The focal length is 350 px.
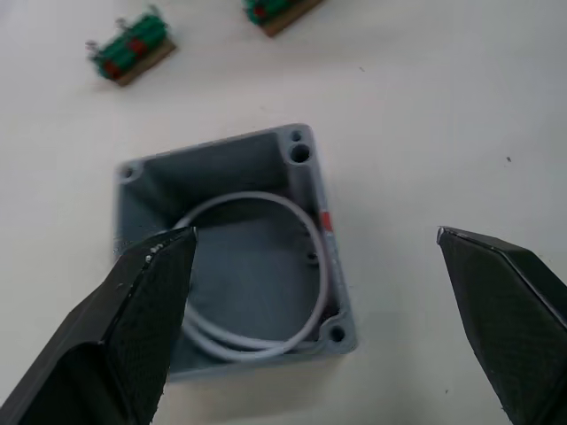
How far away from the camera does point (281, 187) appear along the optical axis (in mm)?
156

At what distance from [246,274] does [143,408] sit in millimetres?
81

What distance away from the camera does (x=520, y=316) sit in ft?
0.220

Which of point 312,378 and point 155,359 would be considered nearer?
point 155,359

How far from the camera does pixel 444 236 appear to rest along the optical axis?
99 millimetres

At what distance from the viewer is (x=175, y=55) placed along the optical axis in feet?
0.709

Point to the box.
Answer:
(231,249)

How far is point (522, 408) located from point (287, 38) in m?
0.201

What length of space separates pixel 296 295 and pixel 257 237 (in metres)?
0.031

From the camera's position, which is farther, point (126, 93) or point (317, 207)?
point (126, 93)

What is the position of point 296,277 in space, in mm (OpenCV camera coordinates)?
(5, 27, 141)

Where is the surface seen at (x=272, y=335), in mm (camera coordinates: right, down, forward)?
(-4, 48, 134)

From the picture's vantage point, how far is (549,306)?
0.198 ft

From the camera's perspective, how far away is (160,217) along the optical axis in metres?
0.150

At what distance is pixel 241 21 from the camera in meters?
0.217

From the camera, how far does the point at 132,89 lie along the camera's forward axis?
212mm

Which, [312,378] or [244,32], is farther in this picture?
[244,32]

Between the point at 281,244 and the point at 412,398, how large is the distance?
74 millimetres
